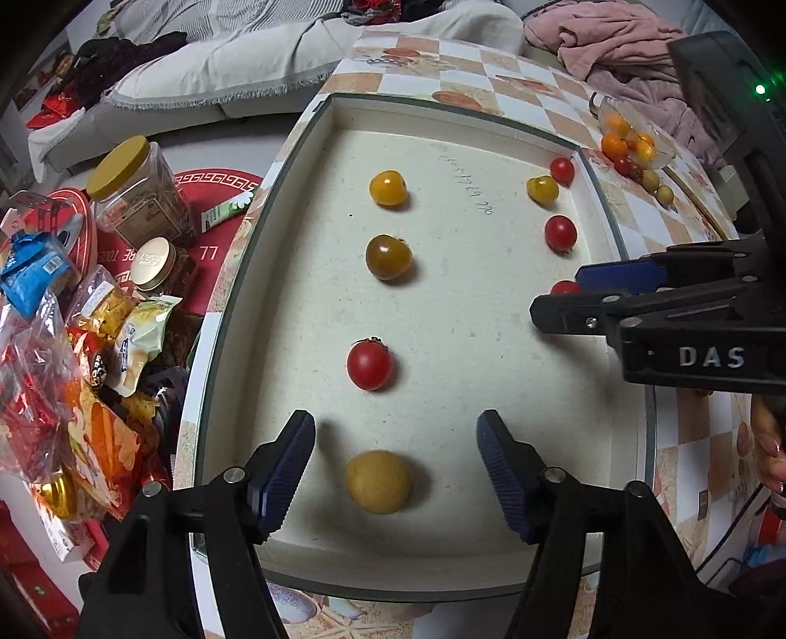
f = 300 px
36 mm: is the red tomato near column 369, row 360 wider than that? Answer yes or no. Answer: no
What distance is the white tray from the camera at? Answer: about 151 mm
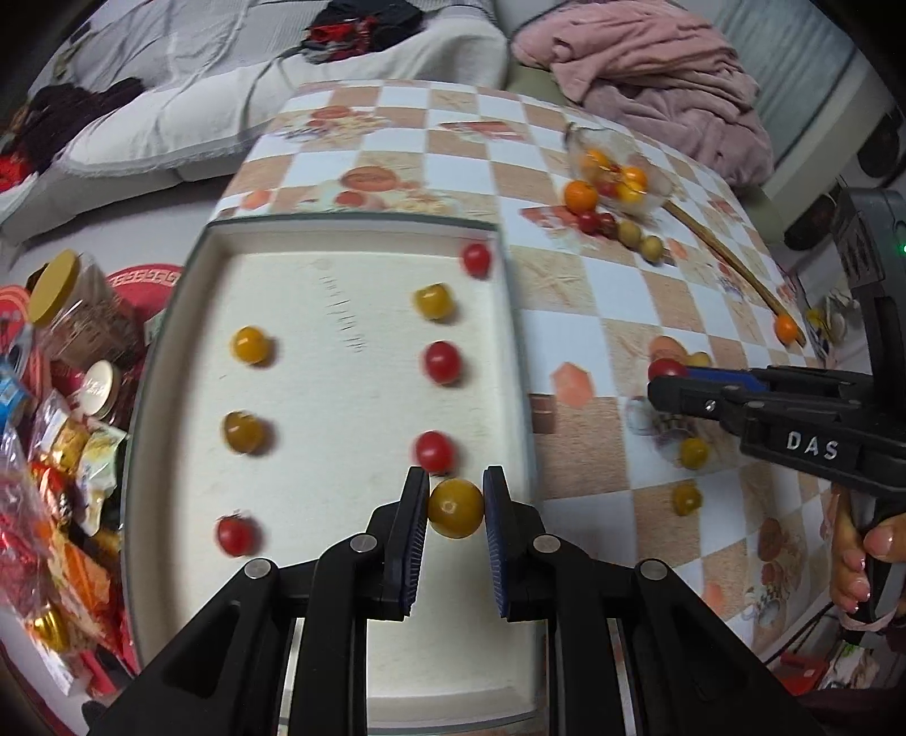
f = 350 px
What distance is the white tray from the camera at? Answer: about 186 mm
